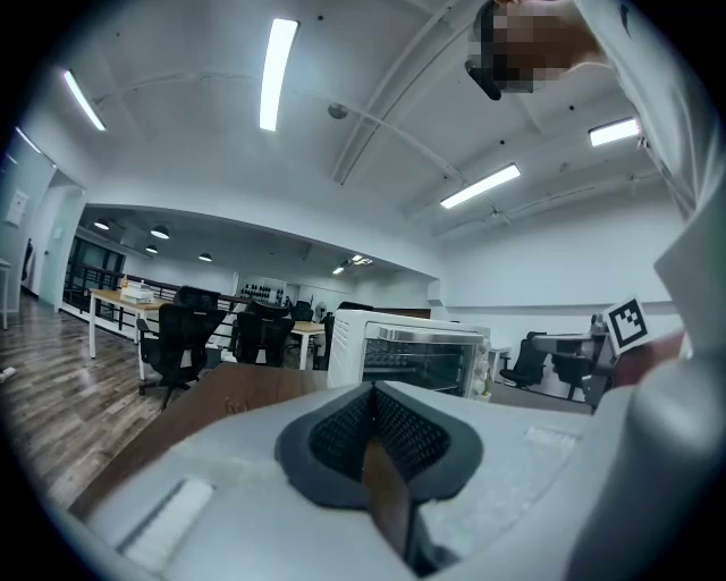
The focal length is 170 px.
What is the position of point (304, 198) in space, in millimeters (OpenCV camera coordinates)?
(-1010, -1575, 2536)

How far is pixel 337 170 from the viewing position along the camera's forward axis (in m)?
2.51

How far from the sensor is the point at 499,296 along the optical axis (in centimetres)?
246.4

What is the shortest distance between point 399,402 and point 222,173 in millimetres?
3542

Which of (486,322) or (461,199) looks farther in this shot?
(486,322)

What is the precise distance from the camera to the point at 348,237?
9.437 ft

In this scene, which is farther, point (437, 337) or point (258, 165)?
point (258, 165)

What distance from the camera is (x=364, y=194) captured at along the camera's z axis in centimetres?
298.1

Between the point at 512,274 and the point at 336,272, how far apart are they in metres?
3.96

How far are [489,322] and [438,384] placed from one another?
2.94 m

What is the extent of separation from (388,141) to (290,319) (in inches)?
102.02

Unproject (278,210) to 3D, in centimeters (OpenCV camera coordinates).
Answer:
(-137.1, -130.1, 237.6)

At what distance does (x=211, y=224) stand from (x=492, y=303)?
630.7cm

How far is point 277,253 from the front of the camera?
3968mm

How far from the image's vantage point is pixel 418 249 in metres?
3.48

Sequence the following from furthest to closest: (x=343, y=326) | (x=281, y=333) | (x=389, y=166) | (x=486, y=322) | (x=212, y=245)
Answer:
(x=212, y=245), (x=486, y=322), (x=389, y=166), (x=281, y=333), (x=343, y=326)

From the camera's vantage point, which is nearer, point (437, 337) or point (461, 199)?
point (437, 337)

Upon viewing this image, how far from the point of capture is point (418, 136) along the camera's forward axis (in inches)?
66.33

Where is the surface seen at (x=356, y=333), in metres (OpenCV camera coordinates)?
(-0.016, 0.075, 0.311)

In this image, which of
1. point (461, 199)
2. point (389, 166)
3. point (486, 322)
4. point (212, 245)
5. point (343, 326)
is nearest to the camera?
point (343, 326)

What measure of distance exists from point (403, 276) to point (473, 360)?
435.7cm

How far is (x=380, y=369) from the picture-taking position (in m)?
0.57

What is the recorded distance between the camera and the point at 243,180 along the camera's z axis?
208.6 centimetres
